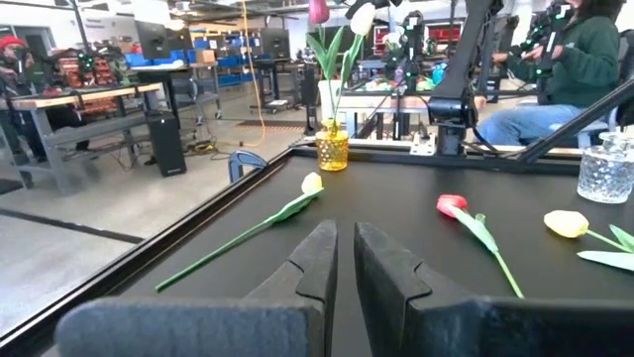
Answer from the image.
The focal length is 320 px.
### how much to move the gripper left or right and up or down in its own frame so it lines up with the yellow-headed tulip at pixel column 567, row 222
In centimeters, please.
right: 30.9 centimeters / down: 13.4 centimeters

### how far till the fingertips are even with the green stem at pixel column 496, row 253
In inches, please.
approx. 9.1 inches

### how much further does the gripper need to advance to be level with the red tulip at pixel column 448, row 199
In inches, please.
approx. 13.4 inches

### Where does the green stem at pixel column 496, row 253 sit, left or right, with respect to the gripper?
right

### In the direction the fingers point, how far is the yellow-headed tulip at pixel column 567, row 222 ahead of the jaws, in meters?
approx. 0.271 meters

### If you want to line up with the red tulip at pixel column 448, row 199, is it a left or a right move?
right

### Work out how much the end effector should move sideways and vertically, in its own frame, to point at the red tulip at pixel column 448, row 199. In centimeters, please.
right: 18.0 centimeters / down: 13.2 centimeters

